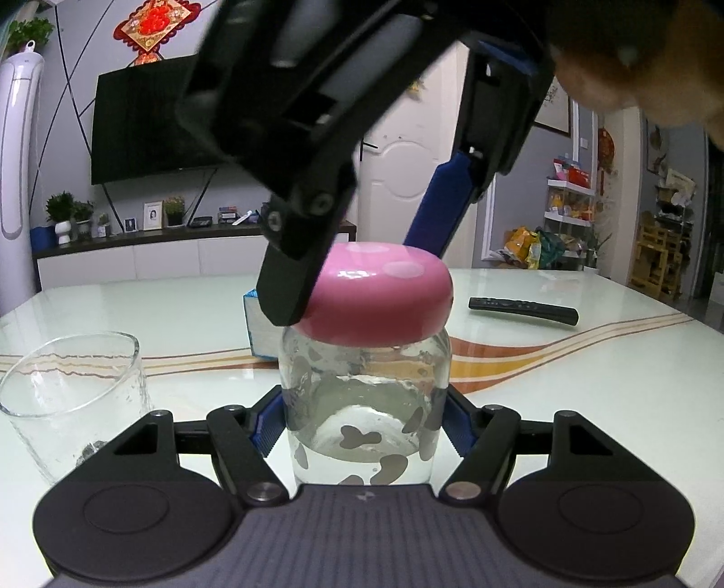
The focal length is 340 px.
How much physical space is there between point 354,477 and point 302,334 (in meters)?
0.052

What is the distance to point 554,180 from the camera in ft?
8.473

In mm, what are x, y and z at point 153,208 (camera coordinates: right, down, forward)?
(-1225, -615, 1610)

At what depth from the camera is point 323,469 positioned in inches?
4.20

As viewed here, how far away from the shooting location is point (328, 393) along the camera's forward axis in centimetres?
9.9

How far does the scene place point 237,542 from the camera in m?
0.045

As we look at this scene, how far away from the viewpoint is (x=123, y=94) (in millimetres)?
1253

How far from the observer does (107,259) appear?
135.9 centimetres

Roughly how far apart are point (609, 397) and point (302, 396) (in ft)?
0.838

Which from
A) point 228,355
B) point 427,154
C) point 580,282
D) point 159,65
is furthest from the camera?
point 427,154

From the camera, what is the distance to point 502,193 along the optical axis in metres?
2.497

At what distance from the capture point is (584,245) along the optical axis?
2.757 metres

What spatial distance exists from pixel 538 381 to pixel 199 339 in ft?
1.063

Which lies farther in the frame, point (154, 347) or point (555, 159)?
point (555, 159)

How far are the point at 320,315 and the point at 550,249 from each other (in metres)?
3.002

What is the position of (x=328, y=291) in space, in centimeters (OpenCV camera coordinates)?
(-0.9, -0.6, 8.8)

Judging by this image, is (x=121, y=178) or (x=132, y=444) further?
(x=121, y=178)

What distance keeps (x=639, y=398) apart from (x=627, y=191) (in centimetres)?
405.8

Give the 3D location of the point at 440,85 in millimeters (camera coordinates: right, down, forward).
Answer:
(608, -1813, 2181)

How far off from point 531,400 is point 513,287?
1.299 ft

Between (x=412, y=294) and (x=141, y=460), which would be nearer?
(x=141, y=460)

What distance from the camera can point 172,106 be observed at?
139.1 centimetres

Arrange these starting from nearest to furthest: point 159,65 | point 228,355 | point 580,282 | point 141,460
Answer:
point 141,460 → point 228,355 → point 580,282 → point 159,65
